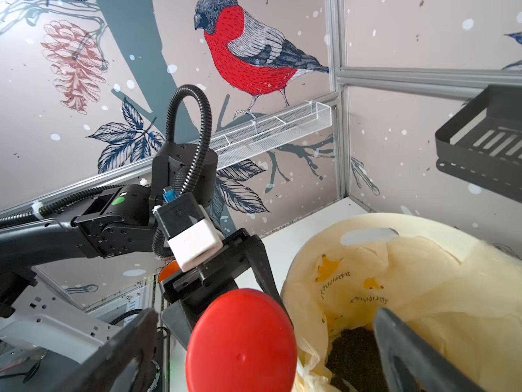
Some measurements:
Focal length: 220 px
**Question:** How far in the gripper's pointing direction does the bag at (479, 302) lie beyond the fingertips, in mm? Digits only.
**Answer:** 123

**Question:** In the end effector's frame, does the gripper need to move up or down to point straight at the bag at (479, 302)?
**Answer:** down

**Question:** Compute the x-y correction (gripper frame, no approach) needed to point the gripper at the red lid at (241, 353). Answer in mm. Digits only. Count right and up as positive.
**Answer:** -13, -44

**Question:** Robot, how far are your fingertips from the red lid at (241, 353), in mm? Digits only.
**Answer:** 47

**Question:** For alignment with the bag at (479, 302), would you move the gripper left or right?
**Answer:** right

